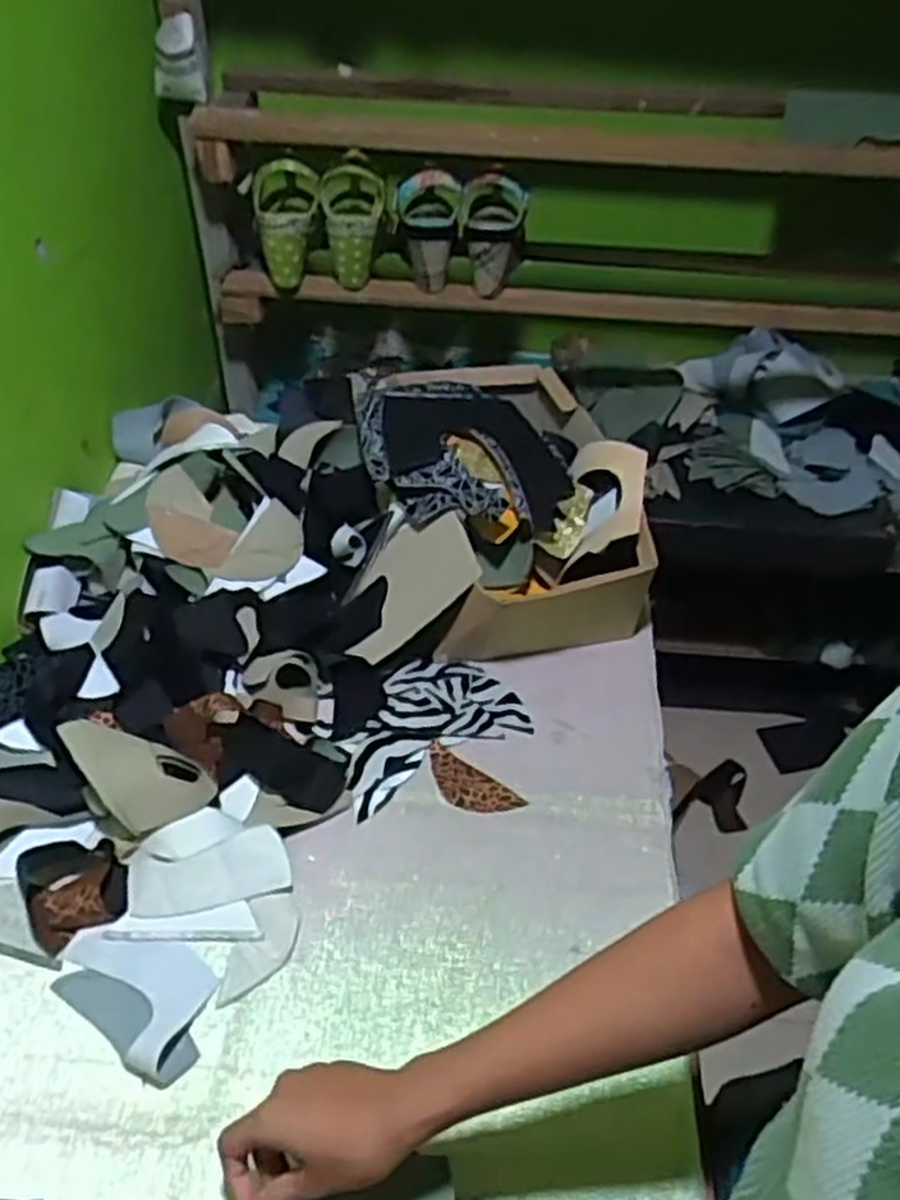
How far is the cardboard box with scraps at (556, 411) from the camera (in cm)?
92.9
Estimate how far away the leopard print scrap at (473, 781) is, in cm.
77.3
